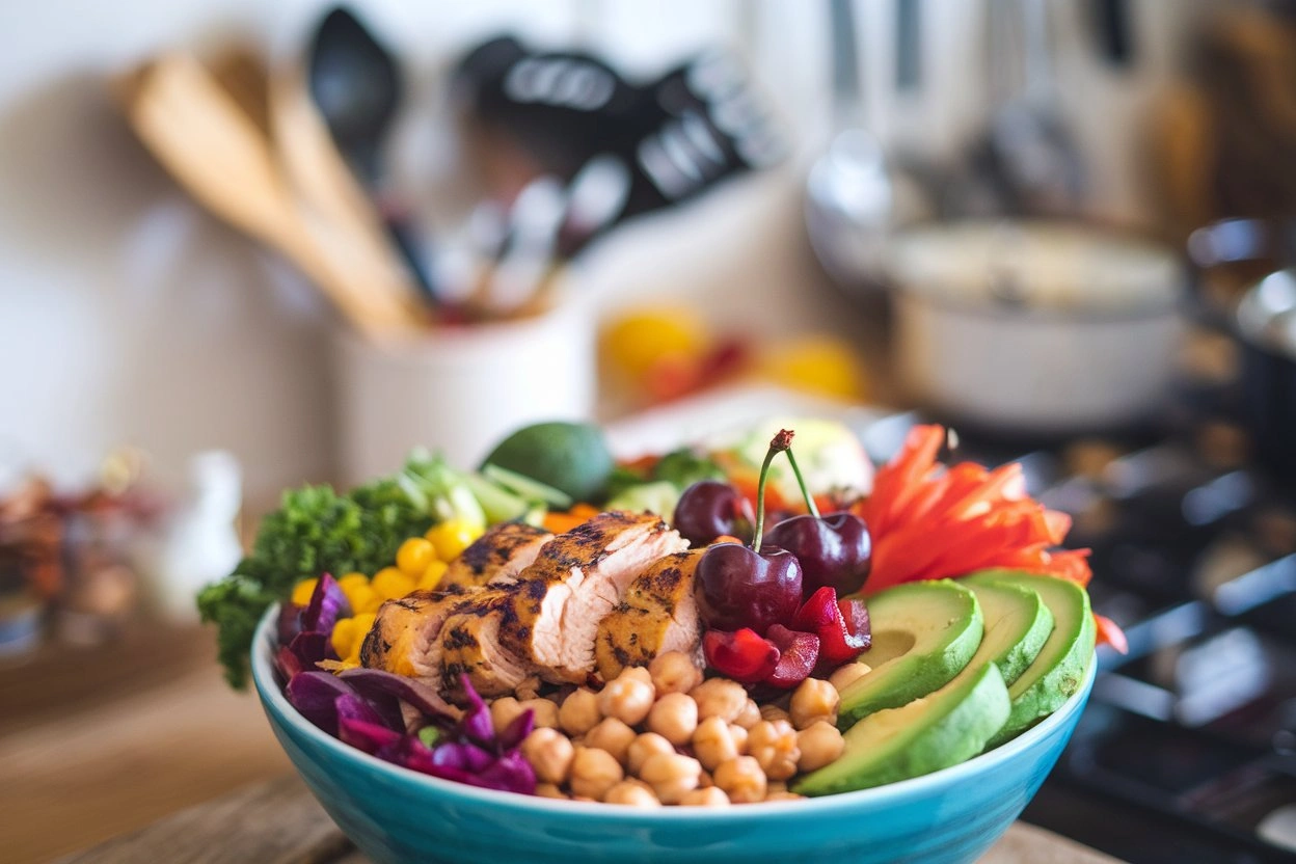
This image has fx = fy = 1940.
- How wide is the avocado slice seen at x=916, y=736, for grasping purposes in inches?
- Side to side, the width of the avocado slice seen at x=916, y=736 is about 1.3 inches.
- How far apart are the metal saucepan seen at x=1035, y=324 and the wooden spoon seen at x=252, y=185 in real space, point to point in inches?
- The vector from the metal saucepan seen at x=1035, y=324 to the wooden spoon seen at x=252, y=185 has a length of 16.4 inches.
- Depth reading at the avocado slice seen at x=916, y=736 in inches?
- From the lens, the avocado slice seen at x=916, y=736 is about 21.7 inches away.
